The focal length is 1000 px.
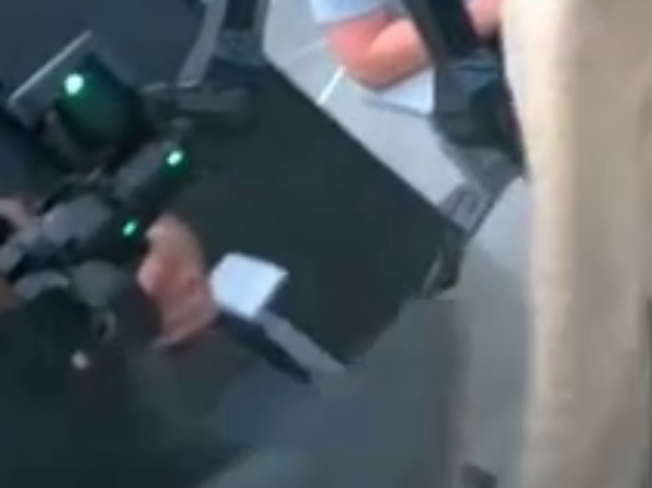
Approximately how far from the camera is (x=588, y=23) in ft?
0.31

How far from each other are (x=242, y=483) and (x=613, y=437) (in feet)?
0.14

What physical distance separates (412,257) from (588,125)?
8.867ft

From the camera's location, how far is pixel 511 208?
2801 mm

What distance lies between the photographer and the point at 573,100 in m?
0.09

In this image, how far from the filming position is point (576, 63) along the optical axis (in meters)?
0.09

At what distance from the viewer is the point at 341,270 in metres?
2.63

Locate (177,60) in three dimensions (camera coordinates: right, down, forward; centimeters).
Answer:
(-34.7, -44.4, 244.7)

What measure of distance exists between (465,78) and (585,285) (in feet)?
2.46

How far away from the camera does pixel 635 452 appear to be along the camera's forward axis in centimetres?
9.4

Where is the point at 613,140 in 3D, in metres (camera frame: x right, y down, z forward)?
(0.029, -0.010, 0.096)

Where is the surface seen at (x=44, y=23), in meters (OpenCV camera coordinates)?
(-0.607, -0.488, 2.265)

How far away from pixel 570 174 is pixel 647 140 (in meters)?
0.02

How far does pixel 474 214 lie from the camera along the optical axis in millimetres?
2940

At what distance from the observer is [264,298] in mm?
1678

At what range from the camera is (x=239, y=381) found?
6.102ft
